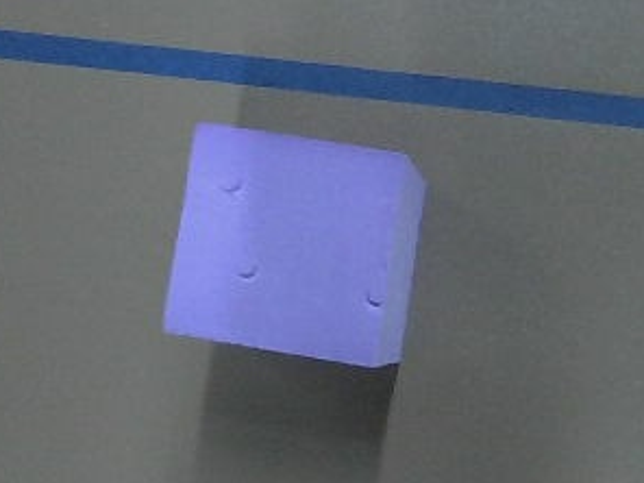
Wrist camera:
the spot at pixel (112, 55) z-depth:
15 inches
depth to the spot at pixel (353, 412):
14 inches
the spot at pixel (612, 327) depth:
13 inches
camera-to-spot at pixel (392, 107) distance:
14 inches
direct distance the spot at pixel (255, 3)–the spot at pixel (199, 238):
4 inches
